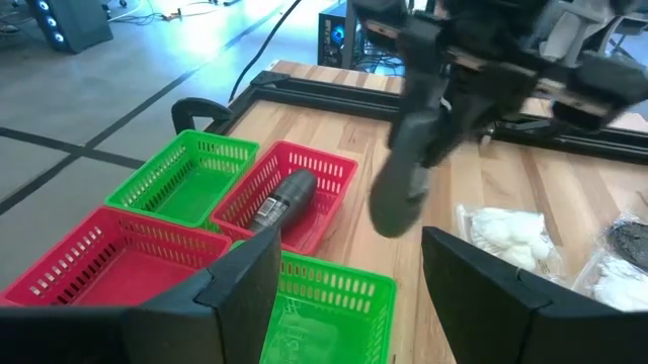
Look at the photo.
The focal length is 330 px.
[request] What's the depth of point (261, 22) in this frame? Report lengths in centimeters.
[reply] approx. 359.3 centimeters
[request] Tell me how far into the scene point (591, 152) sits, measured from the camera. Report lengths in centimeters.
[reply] approx. 52.1 centimeters
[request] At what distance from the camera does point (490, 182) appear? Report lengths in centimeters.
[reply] approx. 46.9 centimeters
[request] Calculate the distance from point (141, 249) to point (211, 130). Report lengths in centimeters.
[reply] approx. 22.3 centimeters
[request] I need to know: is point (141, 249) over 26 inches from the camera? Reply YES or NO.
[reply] NO
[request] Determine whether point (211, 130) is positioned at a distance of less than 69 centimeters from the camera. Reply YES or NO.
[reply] YES
